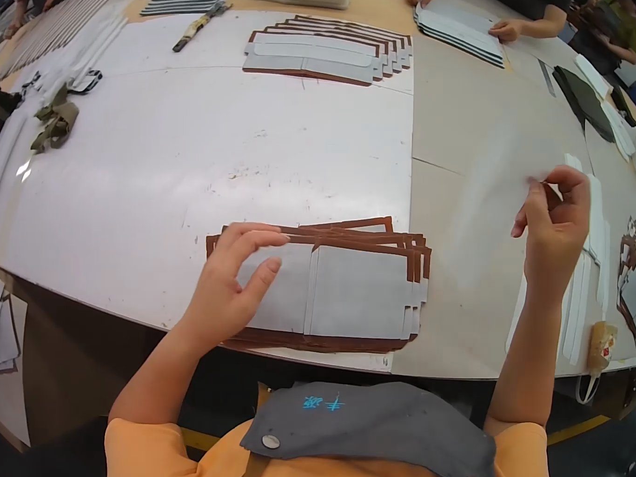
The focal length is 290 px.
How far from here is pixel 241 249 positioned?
0.238m

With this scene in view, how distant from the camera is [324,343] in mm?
319

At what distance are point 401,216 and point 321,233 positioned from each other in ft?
0.394

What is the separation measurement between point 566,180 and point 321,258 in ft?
0.892

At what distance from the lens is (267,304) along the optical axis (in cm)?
32.3

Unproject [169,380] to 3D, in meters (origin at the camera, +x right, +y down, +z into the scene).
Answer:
(-0.144, 0.136, 0.225)

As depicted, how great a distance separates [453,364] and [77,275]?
57.8 centimetres

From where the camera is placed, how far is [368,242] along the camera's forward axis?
13.97 inches

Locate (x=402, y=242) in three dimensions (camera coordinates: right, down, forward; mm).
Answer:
(111, 4, 367)

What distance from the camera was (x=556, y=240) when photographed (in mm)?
165

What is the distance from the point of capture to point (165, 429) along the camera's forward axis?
7.68 inches

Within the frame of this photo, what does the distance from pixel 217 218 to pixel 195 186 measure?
0.209ft

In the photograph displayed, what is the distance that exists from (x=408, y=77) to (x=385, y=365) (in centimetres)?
49.2

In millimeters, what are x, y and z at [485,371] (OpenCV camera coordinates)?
(263, 197, 350)

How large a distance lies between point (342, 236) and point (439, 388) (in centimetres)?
33.4

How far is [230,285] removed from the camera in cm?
23.1

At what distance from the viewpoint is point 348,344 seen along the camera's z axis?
0.322 m

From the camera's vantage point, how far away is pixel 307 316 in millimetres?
320
